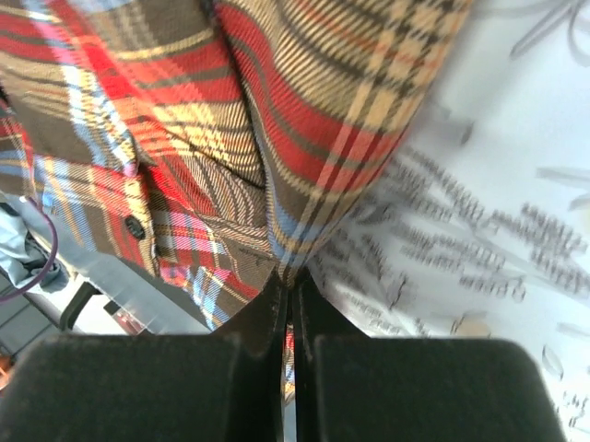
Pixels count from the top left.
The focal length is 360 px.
1. Work out whether pixel (492, 360) or pixel (110, 99) is the more distant one.
pixel (110, 99)
2. please estimate depth for pixel (511, 231)
Give it in centimetres.
around 8.5 centimetres
3. Find the distance between pixel (553, 128) and the camera. Give it in centimetres.
around 6.5 centimetres
4. What is the direct line distance between pixel (400, 351) and pixel (553, 128)? Give it in centimetres.
around 5.8 centimetres
5. Depth reading at pixel (173, 235)? Give it in centimetres.
around 16.9 centimetres
6. what depth is pixel (391, 217) at
Give it in centimetres.
around 10.6 centimetres
7. Can you measure pixel (110, 99) to pixel (173, 235)? Give it in centimetres.
around 6.5 centimetres
